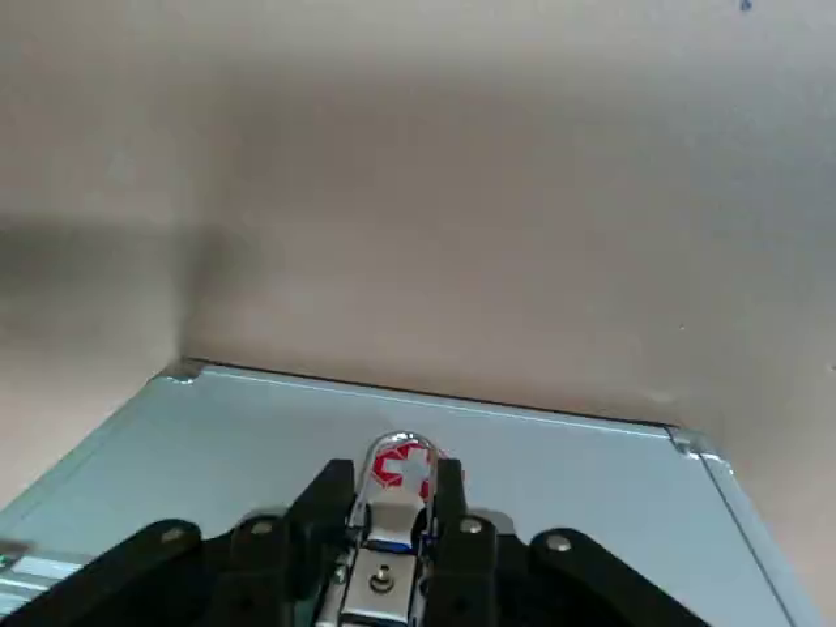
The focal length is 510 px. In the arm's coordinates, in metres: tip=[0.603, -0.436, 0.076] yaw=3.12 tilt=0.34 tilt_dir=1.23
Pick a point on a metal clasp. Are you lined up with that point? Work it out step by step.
Metal clasp: at (382, 564)
Spot straight below the gripper: (393, 485)
Offset right in the image: about 0.001 m
Offset up in the image: about -0.005 m
Image right, in the arm's axes = (cos(yaw), sin(yaw)) = (cos(3.12), sin(3.12)) = (-1.000, 0.022)
Image up, in the arm's axes = (-sin(yaw), cos(yaw)) = (-0.022, -1.000)
Move = offset right * image right + offset up * image up = 0.001 * (-1.000, 0.022) + (-0.005) * (-0.022, -1.000) = (-0.001, 0.005) m
New position = tip + move = (0.603, -0.436) + (-0.001, 0.005) = (0.602, -0.431) m
Length of the move = sqrt((-0.001)^2 + 0.005^2) = 0.005 m
Lined up (within 0.02 m)? 0.005 < 0.02, so yes
